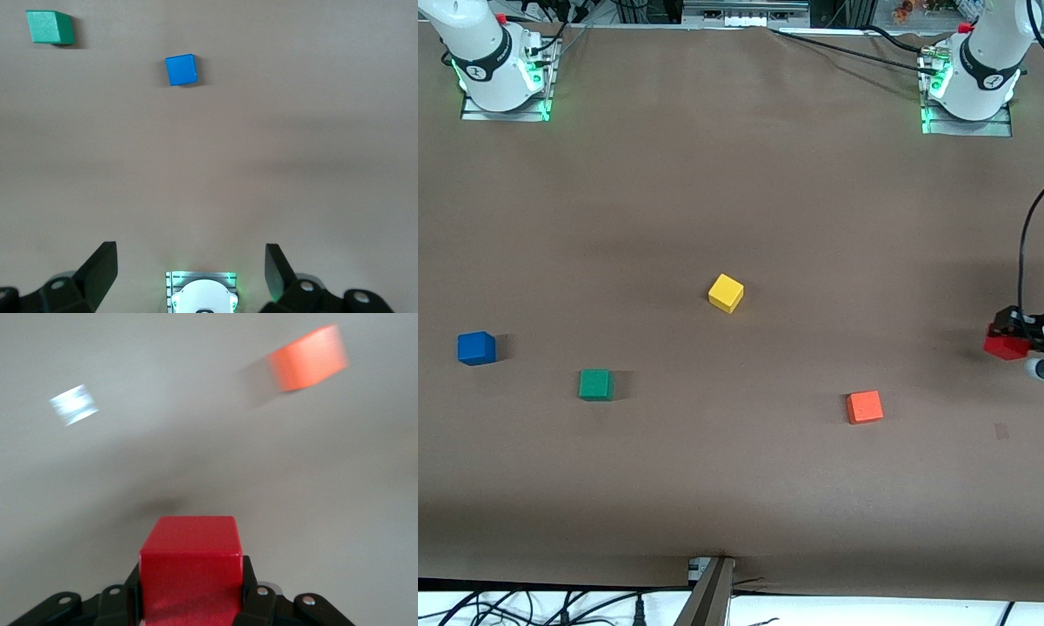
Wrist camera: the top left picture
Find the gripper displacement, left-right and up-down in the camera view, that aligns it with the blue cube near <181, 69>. Left 39 mm / up 184 mm
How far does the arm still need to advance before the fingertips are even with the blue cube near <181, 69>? Around 314 mm
